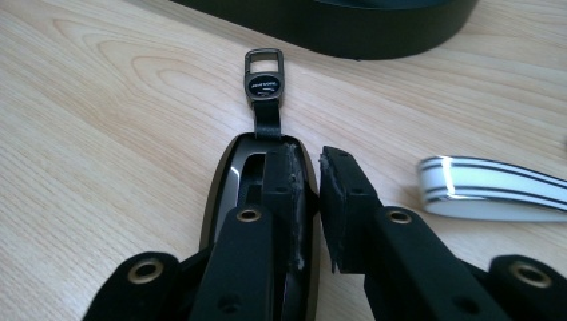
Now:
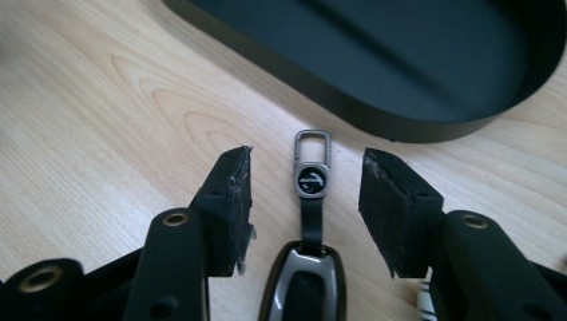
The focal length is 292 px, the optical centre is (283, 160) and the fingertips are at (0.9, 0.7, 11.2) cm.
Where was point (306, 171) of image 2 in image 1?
[258, 79]
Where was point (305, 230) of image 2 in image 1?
[259, 126]
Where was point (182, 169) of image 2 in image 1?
[127, 105]
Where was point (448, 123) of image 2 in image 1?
[427, 9]
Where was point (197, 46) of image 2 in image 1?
[148, 5]
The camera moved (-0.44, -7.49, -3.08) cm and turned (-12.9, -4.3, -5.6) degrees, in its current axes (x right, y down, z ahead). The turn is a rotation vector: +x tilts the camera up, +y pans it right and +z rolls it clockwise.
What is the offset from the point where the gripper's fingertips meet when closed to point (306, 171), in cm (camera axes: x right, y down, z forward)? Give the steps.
Match in image 1: (258, 79)
Lens distortion: small
With the camera's turn undone = (258, 79) rotated by (12.9, 4.3, 5.6) degrees = (291, 1)
Parallax in y = 1 − 171 = -170 px
Pixels from centre = 1 − 160 = -159 px
Depth = (focal length × move down − pixels from centre × move ahead) ÷ parallax = (292 × (-7.49) − (-159) × (-3.08)) ÷ (-170) = (-2187.08 − 489.72) ÷ (-170) = -2676.8 ÷ (-170) = 15.7 cm
Right of the camera = (x − centre x) × depth ÷ focal length = (306 − 283) × 15.7 ÷ 292 = 1.2 cm
Down from the camera = (y − centre y) × depth ÷ focal length = (171 − 160) × 15.7 ÷ 292 = 0.6 cm
From the fingertips = (right, down, depth) − fingertips = (1.2, 0.6, 15.7) − (0.9, 0.7, 11.2) = (0.3, -0.1, 4.5) cm
Would closing now pinch that exact spot? no
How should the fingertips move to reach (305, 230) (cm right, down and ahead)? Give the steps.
Match in image 1: (259, 126)
Lens distortion: small
With the camera's turn undone = (259, 126) rotated by (12.9, 4.3, 5.6) degrees = (287, 55)
Parallax in y = 55 − 230 = -175 px
Pixels from centre = 55 − 160 = -105 px
Depth = (focal length × move down − pixels from centre × move ahead) ÷ parallax = (292 × (-7.49) − (-105) × (-3.08)) ÷ (-175) = (-2187.08 − 323.4) ÷ (-175) = -2510.48 ÷ (-175) = 14.3 cm
Right of the camera = (x − centre x) × depth ÷ focal length = (305 − 283) × 14.3 ÷ 292 = 1.1 cm
Down from the camera = (y − centre y) × depth ÷ focal length = (230 − 160) × 14.3 ÷ 292 = 3.4 cm
From the fingertips = (right, down, depth) − fingertips = (1.1, 3.4, 14.3) − (0.9, 0.7, 11.2) = (0.2, 2.7, 3.1) cm
Would closing now pinch that exact spot? no
